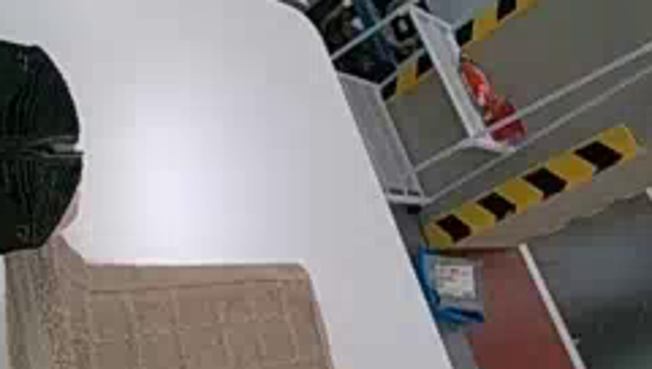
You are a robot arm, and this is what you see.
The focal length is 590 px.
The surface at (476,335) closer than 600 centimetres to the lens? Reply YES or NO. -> YES.
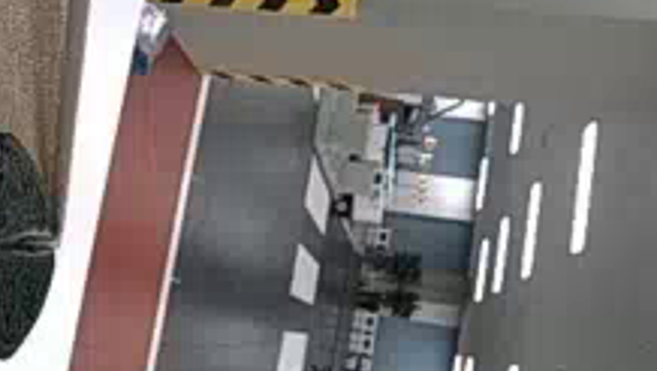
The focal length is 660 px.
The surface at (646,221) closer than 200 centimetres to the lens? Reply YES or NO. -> NO.
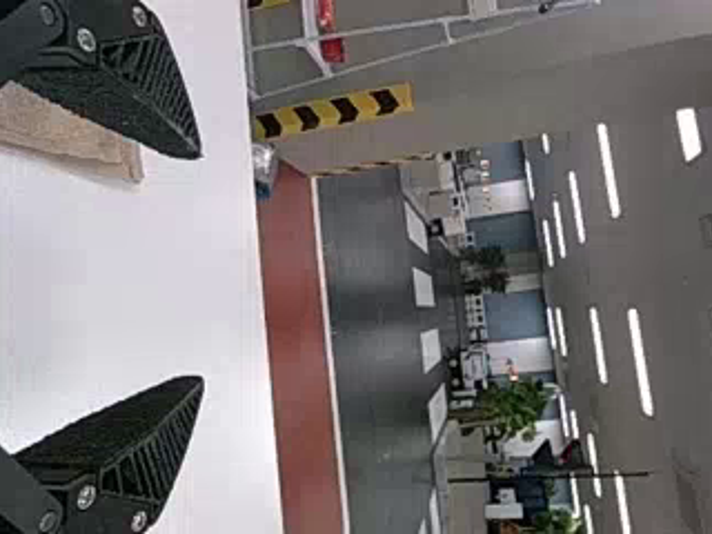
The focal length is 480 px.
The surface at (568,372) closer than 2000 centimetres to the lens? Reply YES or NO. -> YES.
